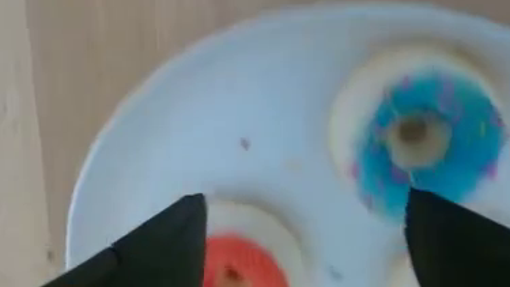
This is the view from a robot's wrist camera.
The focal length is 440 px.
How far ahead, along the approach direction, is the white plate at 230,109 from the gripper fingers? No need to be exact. Something like 4cm.
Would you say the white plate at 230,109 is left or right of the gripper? Confirmed: left.
